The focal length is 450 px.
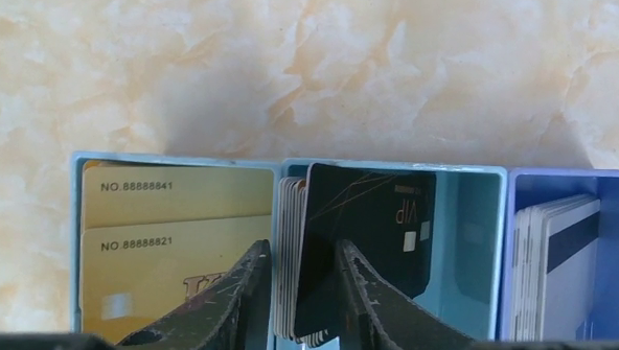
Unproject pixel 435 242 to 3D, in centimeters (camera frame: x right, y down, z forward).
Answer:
(5.9, 3.2, 21.1)

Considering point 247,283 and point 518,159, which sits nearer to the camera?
point 247,283

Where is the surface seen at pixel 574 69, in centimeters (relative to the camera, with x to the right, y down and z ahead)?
(12.7, -5.1, 21.4)

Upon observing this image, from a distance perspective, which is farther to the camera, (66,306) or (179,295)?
(66,306)

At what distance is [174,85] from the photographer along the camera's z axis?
226 mm

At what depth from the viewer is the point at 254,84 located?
224 millimetres

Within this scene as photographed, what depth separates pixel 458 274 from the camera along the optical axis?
190mm

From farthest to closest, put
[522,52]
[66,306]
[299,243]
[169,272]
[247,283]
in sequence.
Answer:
[66,306]
[522,52]
[169,272]
[299,243]
[247,283]

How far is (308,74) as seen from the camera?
222 mm

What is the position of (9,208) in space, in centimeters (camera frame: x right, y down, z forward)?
(-15.6, 1.7, 23.5)

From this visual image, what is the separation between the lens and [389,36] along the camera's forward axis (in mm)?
219

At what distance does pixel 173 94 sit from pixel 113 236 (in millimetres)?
95

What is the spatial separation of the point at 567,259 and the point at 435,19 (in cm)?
12.3

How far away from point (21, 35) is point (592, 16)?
0.920 feet

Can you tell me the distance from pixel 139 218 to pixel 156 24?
0.113 m

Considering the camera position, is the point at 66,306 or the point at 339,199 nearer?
the point at 339,199

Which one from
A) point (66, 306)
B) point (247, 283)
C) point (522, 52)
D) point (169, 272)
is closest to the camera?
point (247, 283)

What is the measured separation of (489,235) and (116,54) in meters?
0.192

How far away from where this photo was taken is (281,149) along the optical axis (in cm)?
22.5

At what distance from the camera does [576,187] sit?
8.03 inches

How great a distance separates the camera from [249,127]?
8.87 inches

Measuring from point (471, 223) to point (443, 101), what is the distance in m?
0.070

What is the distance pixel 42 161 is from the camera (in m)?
0.233
